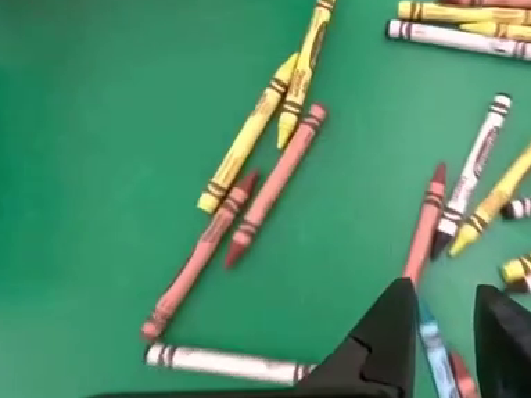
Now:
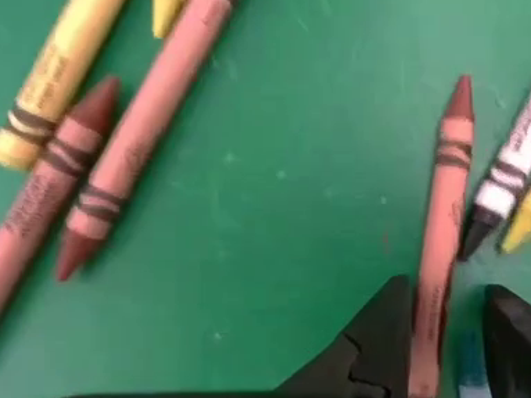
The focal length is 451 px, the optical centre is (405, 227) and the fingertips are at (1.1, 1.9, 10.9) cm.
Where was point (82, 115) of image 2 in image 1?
[241, 185]
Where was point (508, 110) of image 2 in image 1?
[452, 181]
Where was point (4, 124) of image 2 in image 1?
[205, 189]
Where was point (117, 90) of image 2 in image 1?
[257, 174]
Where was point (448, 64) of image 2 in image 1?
[425, 157]
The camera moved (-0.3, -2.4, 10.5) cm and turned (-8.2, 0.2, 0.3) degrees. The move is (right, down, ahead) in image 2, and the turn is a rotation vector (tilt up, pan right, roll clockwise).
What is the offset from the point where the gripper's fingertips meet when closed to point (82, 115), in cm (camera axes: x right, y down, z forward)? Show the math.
Same point in image 1: (241, 185)
Lens distortion: small
Corrected for the turn = (241, 185) rotated by (8.2, -0.2, -0.3) degrees = (235, 119)
Disparity in x = 235 - 82 = 153 px
Pixels from centre = 235 - 405 = -170 px
Depth = (focal length × move right - pixels from centre × move ahead) / disparity = (451 × (-0.3) - (-170) × 10.5) / 153 = (-135.3 - (-1785)) / 153 = 1649.7 / 153 = 10.8 cm
Right of the camera = (x - centre x) × depth / focal length = (82 - 405) × 10.8 / 451 = -7.7 cm
Down from the camera = (y - centre y) × depth / focal length = (115 - 227) × 10.8 / 451 = -2.7 cm
From the fingertips = (right, down, depth) - fingertips = (-7.7, -2.7, 10.8) - (1.1, 1.9, 10.9) = (-8.8, -4.6, -0.1) cm
Would closing now pinch that exact spot? no
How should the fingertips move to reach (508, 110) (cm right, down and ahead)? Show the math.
Same point in image 1: (452, 181)
Lens distortion: small
Corrected for the turn = (452, 181) rotated by (8.2, -0.2, -0.3) degrees = (451, 114)
Disparity in x = 451 - 508 = -57 px
Pixels from centre = 451 - 405 = 46 px
Depth = (focal length × move right - pixels from centre × move ahead) / disparity = (451 × (-0.3) - 46 × 10.5) / (-57) = (-135.3 - 483) / (-57) = -618.3 / (-57) = 10.8 cm
Right of the camera = (x - centre x) × depth / focal length = (508 - 405) × 10.8 / 451 = 2.5 cm
Down from the camera = (y - centre y) × depth / focal length = (110 - 227) × 10.8 / 451 = -2.8 cm
From the fingertips = (right, down, depth) - fingertips = (2.5, -2.8, 10.8) - (1.1, 1.9, 10.9) = (1.4, -4.7, -0.1) cm
Would closing now pinch that exact spot? no
